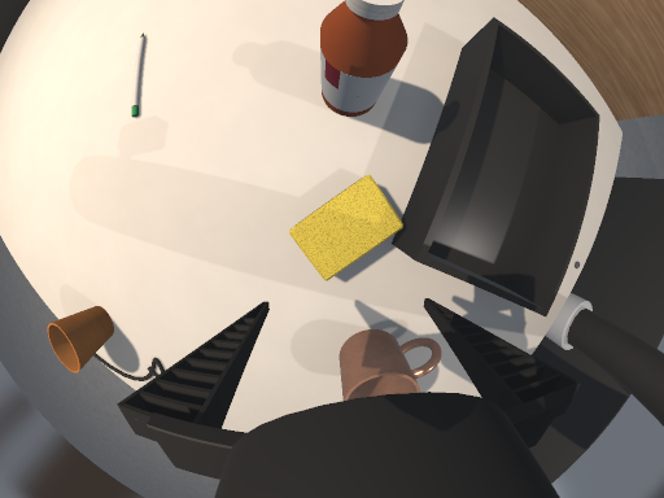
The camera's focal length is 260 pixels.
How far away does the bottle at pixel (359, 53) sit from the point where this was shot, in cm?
12.0 cm
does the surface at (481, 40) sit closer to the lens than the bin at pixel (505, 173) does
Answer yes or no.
Yes
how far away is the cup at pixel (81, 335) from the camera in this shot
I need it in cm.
20.1 cm
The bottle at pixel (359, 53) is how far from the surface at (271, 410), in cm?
39.1 cm
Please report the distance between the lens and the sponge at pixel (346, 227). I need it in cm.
22.0 cm
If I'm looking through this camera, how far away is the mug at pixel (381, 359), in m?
0.219 m
